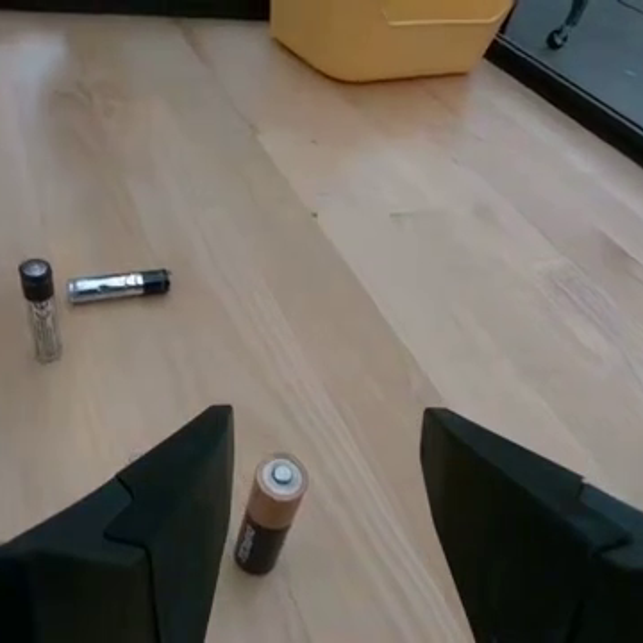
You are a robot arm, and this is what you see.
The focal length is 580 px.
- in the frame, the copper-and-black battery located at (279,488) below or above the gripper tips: below
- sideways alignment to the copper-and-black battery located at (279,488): 1.0 cm left
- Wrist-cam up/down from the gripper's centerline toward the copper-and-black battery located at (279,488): down
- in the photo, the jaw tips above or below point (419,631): above
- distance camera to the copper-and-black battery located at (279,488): 14.7 cm
